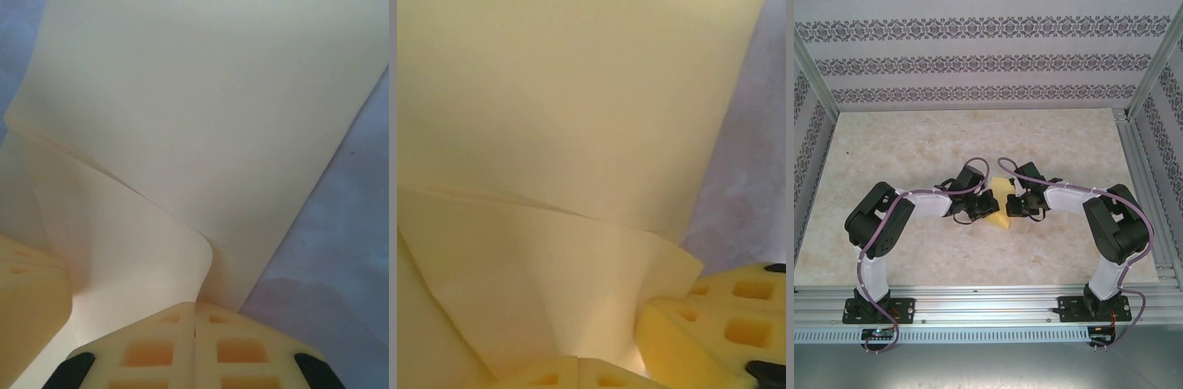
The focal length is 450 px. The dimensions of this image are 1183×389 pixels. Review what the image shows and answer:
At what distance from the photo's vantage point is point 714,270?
155 mm

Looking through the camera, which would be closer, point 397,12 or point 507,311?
point 397,12

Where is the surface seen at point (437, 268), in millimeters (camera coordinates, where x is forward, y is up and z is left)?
(77, -13, 27)

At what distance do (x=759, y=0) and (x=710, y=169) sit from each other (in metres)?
0.050

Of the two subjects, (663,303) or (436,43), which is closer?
(436,43)

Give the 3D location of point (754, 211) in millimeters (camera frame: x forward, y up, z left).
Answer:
(166, -6, -59)

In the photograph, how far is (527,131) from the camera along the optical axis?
3.36 inches

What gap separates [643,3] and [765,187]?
3.78 inches

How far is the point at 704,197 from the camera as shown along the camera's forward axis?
5.44 inches

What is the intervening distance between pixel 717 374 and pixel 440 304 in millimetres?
54

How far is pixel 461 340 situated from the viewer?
0.085 m

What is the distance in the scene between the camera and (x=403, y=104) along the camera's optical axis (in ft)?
0.223

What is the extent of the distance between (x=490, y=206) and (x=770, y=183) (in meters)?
0.123

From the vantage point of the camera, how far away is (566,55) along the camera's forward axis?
88mm

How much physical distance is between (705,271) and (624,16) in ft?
0.292

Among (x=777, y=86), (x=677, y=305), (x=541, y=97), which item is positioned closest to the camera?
(x=541, y=97)

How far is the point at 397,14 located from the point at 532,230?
0.045 metres

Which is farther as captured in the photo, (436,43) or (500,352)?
(500,352)

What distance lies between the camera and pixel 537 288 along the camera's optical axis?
0.094 m

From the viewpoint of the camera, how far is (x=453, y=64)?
0.072m

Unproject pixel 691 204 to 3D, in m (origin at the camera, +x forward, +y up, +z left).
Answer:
(0.133, -0.003, -0.029)

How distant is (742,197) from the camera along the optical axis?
156mm

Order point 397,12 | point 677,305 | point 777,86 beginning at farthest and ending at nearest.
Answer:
1. point 777,86
2. point 677,305
3. point 397,12
